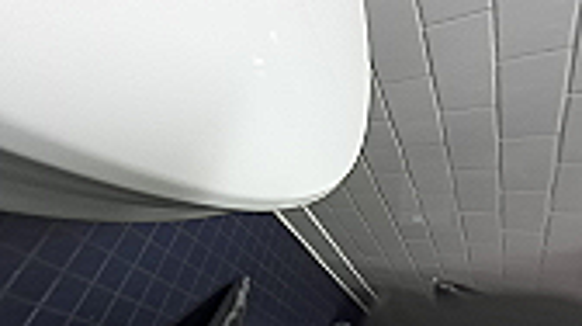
Which one is less deep in the scene, the point at 88,306 or the point at 365,265? Tell me briefly. The closer one is the point at 88,306.
Which one is less deep in the scene, the point at 46,306 or the floor at 105,268? Tell me briefly. The closer one is the point at 46,306.
Which one is less deep in the scene, the point at 479,168 or the point at 479,98? Tell me briefly. The closer one is the point at 479,98.
the depth at the point at 396,46? Tell me briefly. Close to 43.8 centimetres.
Are the camera and the point at 84,293 separated by more than 30 centimetres? Write 1 for yes and 0 for no. 1
